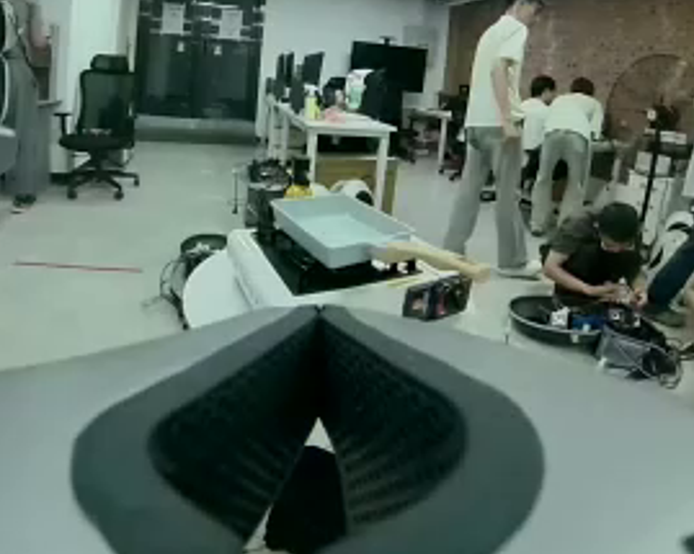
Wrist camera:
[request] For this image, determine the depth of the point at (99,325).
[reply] 5.0 ft
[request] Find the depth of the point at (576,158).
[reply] 8.8 ft
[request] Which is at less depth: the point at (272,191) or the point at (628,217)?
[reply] the point at (628,217)
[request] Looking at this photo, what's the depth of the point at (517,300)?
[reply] 6.4 ft
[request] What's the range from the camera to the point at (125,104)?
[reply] 8.9 ft
